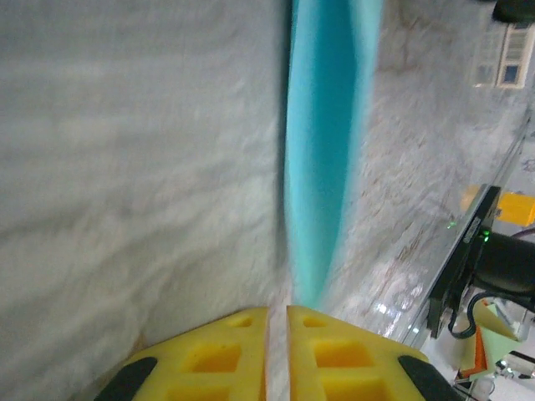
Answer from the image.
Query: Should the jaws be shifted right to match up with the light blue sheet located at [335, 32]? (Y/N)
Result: Y.
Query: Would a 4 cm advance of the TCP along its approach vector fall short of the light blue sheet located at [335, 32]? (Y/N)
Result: N.
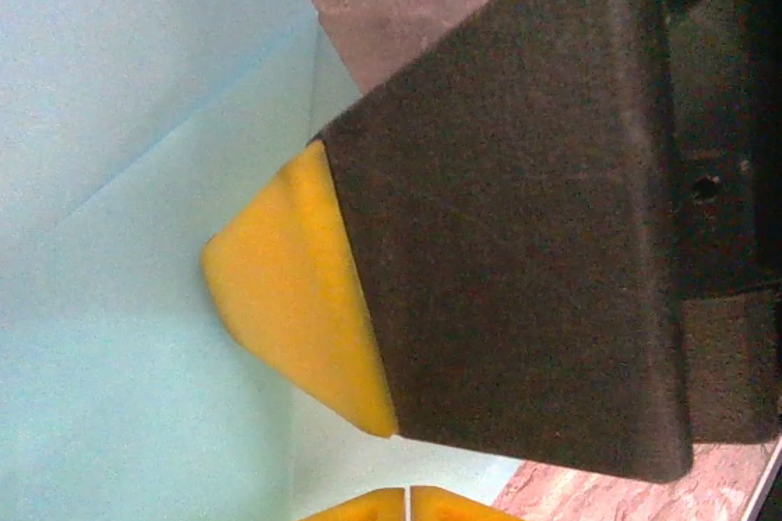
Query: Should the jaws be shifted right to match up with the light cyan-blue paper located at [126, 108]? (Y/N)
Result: N.
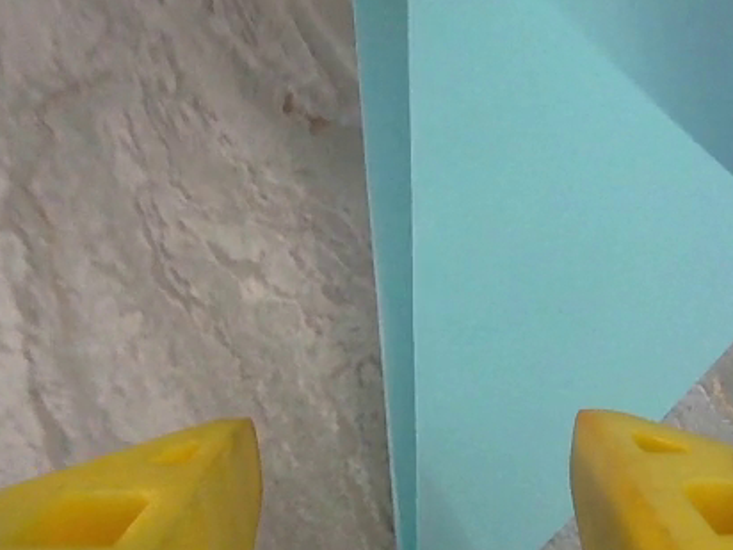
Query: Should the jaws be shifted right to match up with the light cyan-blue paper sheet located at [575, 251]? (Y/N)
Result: Y.
